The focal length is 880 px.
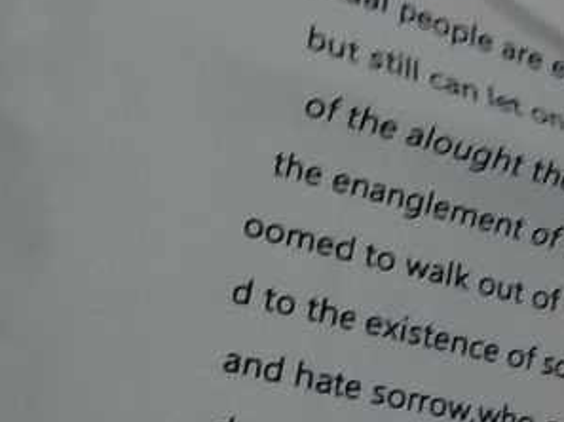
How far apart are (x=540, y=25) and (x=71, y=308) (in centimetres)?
19.6

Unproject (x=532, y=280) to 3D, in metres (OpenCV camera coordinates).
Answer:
(0.088, 0.024, 0.328)

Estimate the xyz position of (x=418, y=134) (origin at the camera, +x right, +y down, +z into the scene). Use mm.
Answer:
(47, -27, 311)

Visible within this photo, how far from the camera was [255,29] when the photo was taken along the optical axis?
289 mm

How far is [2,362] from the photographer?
0.26 m

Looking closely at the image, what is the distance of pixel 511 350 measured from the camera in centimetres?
32.4

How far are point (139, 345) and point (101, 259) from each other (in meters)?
0.03

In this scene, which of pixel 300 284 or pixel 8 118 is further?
pixel 300 284

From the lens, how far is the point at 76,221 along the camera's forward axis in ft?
0.89

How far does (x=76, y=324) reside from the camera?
270 millimetres

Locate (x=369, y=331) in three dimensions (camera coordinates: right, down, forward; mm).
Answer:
(29, 40, 305)

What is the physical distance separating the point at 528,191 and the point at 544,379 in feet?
0.22

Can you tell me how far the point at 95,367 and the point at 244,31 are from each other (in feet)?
0.39

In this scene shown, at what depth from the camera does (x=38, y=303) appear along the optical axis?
266 millimetres

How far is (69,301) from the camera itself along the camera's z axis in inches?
10.59

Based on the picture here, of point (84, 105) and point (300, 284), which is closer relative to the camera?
point (84, 105)

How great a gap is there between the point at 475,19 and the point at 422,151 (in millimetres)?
53

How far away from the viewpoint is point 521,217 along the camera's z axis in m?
0.33

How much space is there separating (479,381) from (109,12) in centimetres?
17.8

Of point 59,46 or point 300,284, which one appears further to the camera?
point 300,284

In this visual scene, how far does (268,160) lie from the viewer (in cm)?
29.2
